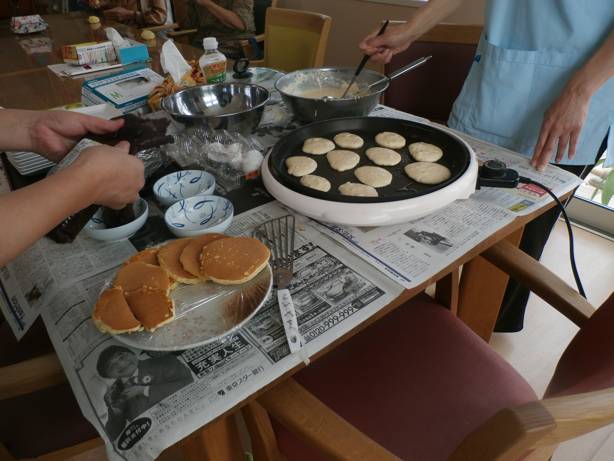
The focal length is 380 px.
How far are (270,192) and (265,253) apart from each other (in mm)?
251

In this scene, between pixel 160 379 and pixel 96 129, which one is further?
pixel 96 129

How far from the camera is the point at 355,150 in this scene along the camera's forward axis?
107 centimetres

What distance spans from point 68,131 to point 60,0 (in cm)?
614

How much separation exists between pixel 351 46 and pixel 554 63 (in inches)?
103

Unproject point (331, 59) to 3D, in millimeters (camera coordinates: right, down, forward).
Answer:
(231, -1638, 3674)

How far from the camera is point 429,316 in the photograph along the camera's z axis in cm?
101

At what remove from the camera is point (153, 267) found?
646mm

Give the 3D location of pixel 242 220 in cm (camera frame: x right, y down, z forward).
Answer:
(-15, -2, 87)

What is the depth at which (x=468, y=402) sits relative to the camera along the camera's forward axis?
0.81 metres

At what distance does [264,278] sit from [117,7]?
366cm

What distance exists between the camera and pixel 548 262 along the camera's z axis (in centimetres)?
191

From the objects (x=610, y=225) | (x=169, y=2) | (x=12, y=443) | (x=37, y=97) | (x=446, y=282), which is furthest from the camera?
(x=169, y=2)

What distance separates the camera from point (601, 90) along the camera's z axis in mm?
1029

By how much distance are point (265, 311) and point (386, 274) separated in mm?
236

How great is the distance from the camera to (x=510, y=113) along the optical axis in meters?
1.20

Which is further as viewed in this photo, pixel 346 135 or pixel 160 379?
pixel 346 135

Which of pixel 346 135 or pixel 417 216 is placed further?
pixel 346 135

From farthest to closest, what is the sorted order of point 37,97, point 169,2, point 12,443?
point 169,2
point 37,97
point 12,443

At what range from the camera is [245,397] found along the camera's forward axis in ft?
1.74

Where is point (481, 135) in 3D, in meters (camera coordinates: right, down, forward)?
(0.58, -0.32, 1.27)

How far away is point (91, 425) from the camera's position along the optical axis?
0.84 metres

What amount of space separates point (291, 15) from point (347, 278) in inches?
76.6
